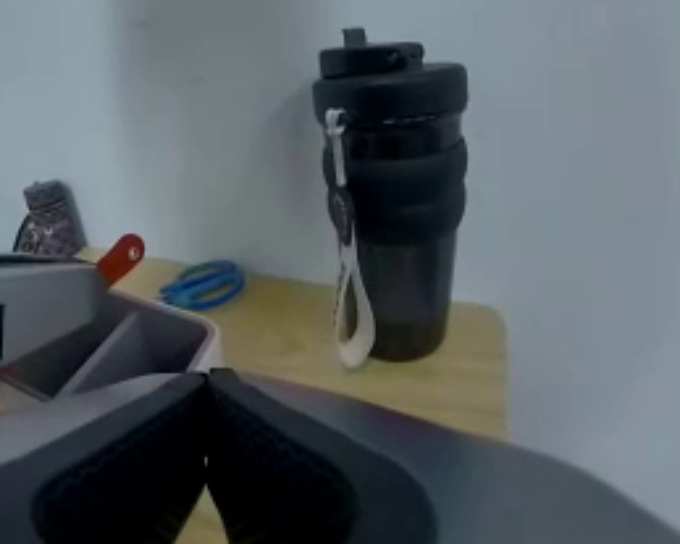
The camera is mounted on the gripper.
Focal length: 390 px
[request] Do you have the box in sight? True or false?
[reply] true
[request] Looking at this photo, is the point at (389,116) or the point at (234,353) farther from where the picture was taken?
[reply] point at (234,353)
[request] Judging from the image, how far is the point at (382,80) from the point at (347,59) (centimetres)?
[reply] 3.2
